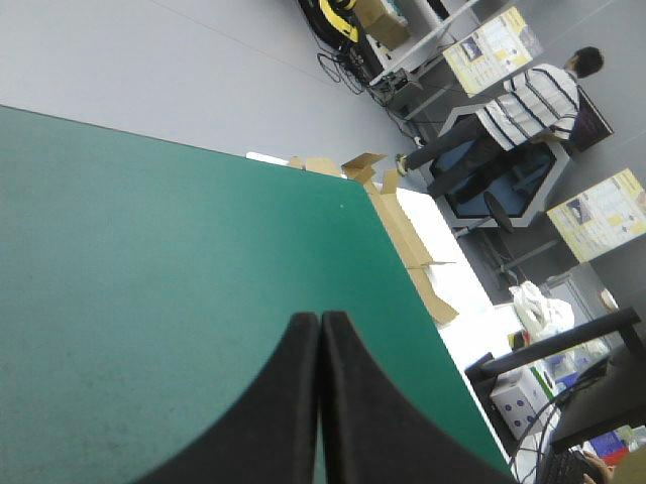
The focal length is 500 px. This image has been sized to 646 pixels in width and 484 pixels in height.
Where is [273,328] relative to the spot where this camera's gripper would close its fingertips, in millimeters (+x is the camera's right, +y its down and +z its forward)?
(-57, 101, 474)

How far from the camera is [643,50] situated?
352.6 cm

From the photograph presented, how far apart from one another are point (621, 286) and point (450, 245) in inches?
98.79

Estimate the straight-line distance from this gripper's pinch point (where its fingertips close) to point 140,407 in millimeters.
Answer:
359

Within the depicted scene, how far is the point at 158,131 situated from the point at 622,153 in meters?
3.291

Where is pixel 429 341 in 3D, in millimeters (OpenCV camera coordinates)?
(196, 222, 892)

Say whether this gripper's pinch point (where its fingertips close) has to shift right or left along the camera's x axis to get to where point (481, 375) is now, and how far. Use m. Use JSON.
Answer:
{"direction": "right", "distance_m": 0.424}

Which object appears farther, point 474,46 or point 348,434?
point 474,46

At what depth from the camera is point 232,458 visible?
2.48 inches

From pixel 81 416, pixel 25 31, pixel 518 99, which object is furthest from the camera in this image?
pixel 518 99

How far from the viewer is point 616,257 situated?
148.88 inches

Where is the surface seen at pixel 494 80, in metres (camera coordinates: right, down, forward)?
(1.414, -1.112, 4.070)

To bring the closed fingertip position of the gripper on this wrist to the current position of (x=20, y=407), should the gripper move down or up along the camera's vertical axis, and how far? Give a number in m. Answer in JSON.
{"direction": "down", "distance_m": 0.102}

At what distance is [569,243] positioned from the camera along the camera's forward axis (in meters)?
3.851

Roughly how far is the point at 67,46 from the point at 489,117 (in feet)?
8.661

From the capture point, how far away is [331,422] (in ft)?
0.286

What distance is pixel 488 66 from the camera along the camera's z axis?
409.2cm

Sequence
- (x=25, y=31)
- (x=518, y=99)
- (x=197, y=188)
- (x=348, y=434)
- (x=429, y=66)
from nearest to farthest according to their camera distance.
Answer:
(x=348, y=434)
(x=197, y=188)
(x=25, y=31)
(x=518, y=99)
(x=429, y=66)

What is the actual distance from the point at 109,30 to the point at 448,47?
10.019ft

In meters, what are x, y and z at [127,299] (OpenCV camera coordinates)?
(-0.177, 0.077, 0.464)

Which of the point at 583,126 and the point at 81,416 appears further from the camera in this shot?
the point at 583,126

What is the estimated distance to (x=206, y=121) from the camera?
223.0 centimetres

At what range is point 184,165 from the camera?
627 mm

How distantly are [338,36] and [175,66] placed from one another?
2.397m

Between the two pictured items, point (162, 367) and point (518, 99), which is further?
point (518, 99)

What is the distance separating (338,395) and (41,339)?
1.251 feet

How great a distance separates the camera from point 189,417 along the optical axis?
44.9 cm
